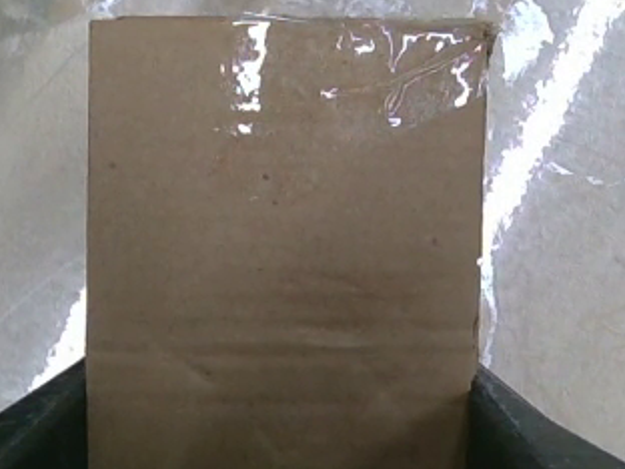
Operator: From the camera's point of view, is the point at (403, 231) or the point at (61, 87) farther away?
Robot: point at (61, 87)
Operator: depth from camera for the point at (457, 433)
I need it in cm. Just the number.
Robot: 12.4
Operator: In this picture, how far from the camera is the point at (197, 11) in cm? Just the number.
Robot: 22.8
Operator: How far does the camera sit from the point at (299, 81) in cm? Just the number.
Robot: 11.7
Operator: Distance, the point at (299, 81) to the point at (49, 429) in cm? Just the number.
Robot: 6.1
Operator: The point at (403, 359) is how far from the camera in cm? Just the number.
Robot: 12.2
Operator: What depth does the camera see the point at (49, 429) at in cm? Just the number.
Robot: 10.6
